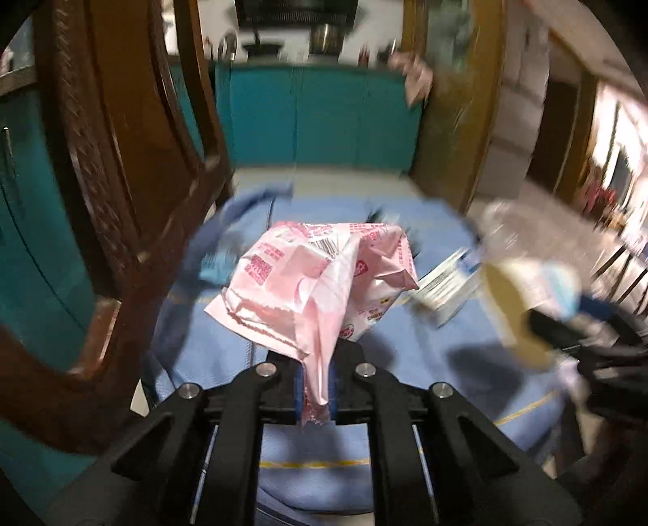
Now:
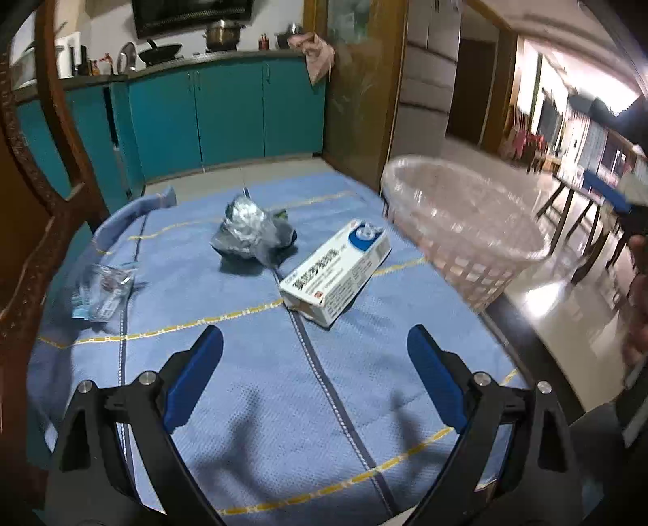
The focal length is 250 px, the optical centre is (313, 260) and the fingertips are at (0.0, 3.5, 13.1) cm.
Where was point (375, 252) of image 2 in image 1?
[475, 278]
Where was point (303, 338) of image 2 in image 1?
[421, 331]
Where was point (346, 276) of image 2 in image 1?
[457, 291]
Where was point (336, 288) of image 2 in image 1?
[450, 299]
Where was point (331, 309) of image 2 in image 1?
[446, 313]
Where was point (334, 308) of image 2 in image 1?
[447, 313]
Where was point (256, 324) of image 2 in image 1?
[387, 315]
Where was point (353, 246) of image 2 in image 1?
[461, 270]
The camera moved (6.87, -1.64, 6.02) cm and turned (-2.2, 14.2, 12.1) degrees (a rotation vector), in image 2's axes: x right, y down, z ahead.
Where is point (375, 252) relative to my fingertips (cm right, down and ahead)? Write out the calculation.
Match in image 1: (475, 278)
Lens distortion: too large to triangulate
Depth by eye ≈ 24.5 cm
Right of the camera = (x - centre x) * depth / focal length = (375 - 313) * 24.5 / 250 = 6.1 cm
Down from the camera = (y - centre y) * depth / focal length = (252 - 260) * 24.5 / 250 = -0.8 cm
From the fingertips = (right, down, depth) - fingertips = (6.1, -0.8, 24.5) - (0.0, 3.5, 13.1) = (6.1, -4.3, 11.4) cm
Is that point where the fingertips would close? no
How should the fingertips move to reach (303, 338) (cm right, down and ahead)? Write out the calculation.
Match in image 1: (421, 331)
Lens distortion: too large to triangulate
Depth by eye ≈ 18.9 cm
Right of the camera ≈ -0.7 cm
Down from the camera ≈ 6.1 cm
From the fingertips = (right, down, depth) - fingertips = (-0.7, 6.1, 18.9) - (0.0, 3.5, 13.1) = (-0.7, 2.6, 5.8) cm
Is that point where the fingertips would close? no
